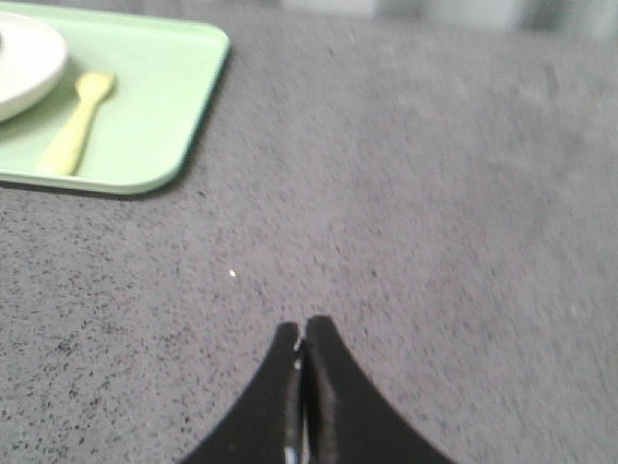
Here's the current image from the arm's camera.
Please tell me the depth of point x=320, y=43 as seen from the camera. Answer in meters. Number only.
0.558
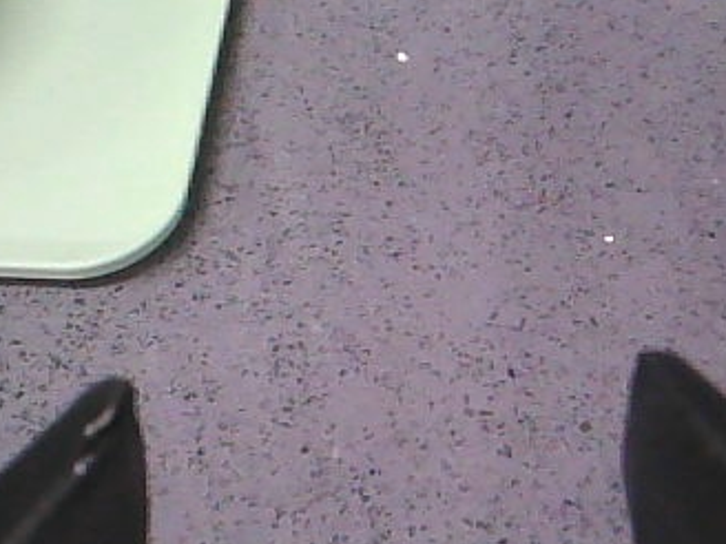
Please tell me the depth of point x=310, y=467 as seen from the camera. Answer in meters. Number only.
0.319
